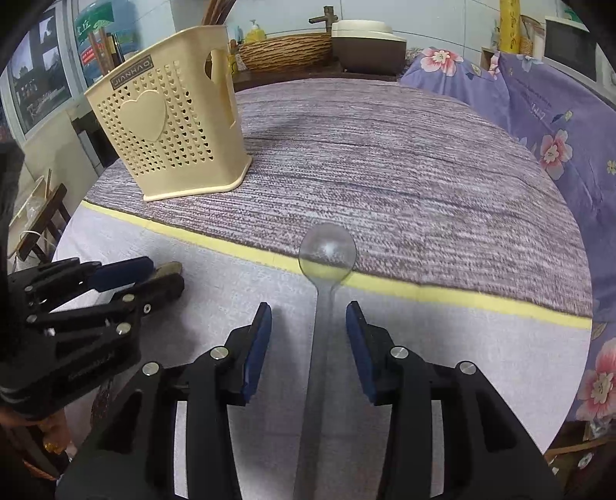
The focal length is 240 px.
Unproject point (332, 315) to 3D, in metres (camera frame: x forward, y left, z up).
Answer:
(0.128, -0.013, -0.037)

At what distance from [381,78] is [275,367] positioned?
76.4 cm

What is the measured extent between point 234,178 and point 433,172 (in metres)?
0.193

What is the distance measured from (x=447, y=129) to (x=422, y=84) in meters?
0.423

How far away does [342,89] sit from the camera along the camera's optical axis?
408mm

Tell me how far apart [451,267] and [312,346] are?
0.332 ft

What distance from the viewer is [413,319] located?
0.119 metres

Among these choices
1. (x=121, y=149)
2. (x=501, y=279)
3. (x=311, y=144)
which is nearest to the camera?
(x=501, y=279)

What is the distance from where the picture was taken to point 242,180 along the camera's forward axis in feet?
0.716

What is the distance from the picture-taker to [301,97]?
1.266 feet

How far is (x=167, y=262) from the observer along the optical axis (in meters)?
0.165

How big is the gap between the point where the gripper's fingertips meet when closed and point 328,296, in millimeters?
15

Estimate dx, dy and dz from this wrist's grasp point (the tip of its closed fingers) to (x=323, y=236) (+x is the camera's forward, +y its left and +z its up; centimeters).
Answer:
(3.5, -0.9, 4.5)

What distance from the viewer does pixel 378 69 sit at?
0.538m

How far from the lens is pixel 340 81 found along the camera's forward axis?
1.509ft

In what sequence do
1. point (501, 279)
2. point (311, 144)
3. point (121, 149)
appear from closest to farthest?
point (501, 279), point (121, 149), point (311, 144)

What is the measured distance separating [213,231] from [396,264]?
14.0 centimetres

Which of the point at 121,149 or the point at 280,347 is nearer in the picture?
the point at 280,347

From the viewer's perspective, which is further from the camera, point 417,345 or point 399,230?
point 399,230

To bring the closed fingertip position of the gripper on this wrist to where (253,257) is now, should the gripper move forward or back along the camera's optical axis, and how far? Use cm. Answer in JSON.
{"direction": "forward", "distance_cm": 3.1}

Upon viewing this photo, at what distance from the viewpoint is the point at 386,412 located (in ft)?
0.294

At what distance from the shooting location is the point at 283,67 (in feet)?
2.080

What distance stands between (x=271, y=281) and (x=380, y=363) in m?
0.091

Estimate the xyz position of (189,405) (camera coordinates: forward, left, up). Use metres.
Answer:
(0.051, 0.034, -0.045)

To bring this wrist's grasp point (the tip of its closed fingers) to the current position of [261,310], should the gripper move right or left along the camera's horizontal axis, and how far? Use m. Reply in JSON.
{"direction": "left", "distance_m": 0.024}

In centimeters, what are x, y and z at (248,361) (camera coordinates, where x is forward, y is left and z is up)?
(7.7, 2.2, -4.1)

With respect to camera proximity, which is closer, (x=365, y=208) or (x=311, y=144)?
(x=365, y=208)
